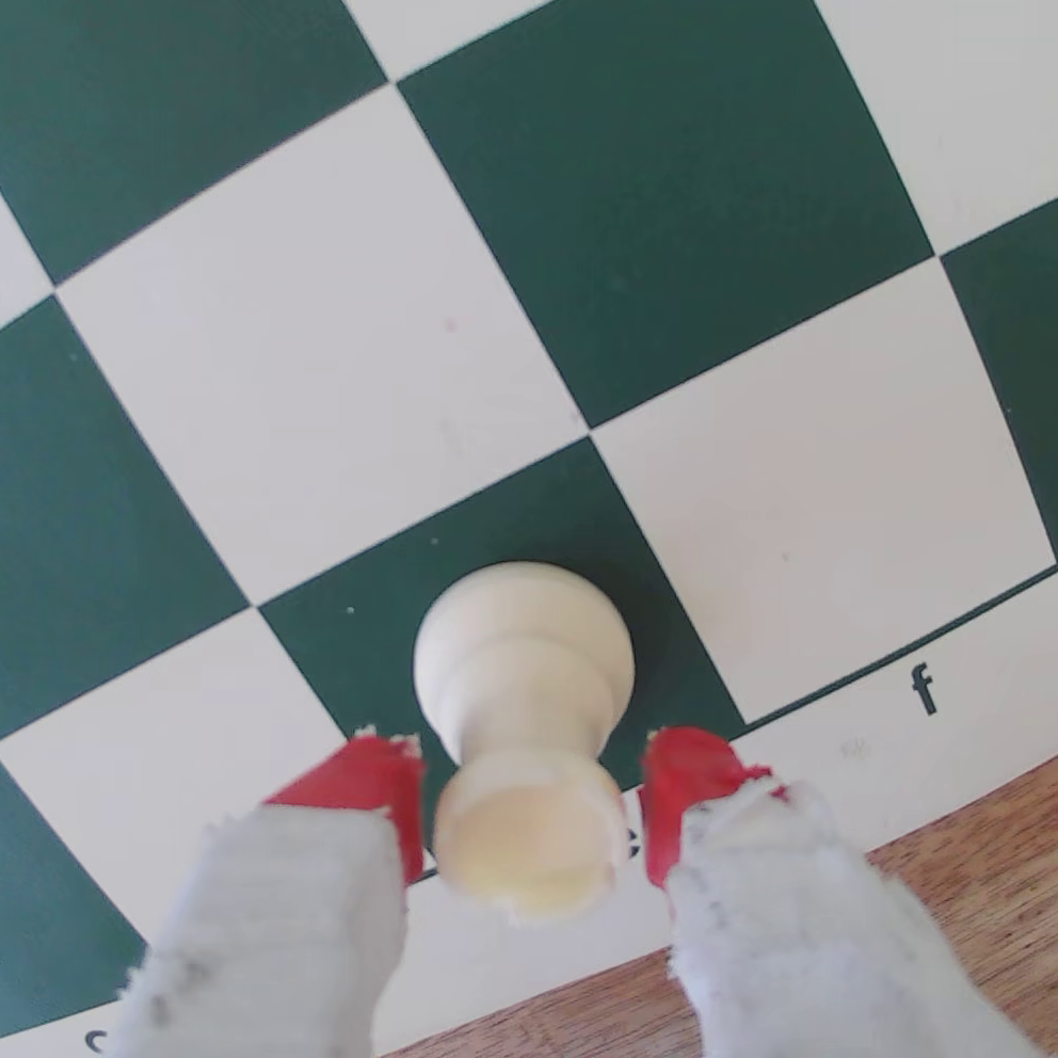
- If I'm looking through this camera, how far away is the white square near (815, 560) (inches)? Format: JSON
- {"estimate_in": 4.9}
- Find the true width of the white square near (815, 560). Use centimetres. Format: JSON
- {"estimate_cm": 3.6}
